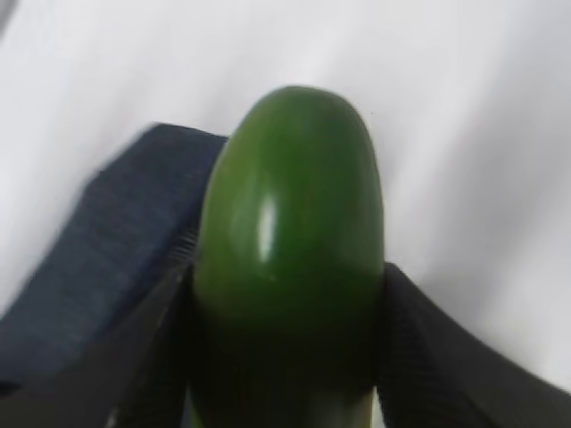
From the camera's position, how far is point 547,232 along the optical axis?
11.54 inches

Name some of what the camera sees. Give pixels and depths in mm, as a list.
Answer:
- cucumber [290,242]: 85 mm

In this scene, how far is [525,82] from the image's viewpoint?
31.7 cm

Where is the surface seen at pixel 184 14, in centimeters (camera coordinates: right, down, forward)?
(-10.8, -19.2, 46.1)

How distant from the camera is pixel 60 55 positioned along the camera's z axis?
528 mm

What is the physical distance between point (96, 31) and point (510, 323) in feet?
1.668

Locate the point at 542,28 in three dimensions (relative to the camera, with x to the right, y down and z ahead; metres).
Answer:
(0.184, -0.122, 0.319)

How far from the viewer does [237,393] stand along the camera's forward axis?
9.5cm

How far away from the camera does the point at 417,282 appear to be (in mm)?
319

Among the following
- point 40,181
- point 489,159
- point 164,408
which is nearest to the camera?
point 164,408

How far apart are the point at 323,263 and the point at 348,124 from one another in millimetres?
30

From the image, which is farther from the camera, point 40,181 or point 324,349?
point 40,181

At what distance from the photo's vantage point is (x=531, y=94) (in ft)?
1.031

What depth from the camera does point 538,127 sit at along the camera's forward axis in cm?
30.8

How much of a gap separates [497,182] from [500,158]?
0.018 m

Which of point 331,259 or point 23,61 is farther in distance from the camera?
point 23,61

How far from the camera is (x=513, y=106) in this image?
318 millimetres

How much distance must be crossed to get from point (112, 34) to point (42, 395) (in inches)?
20.13
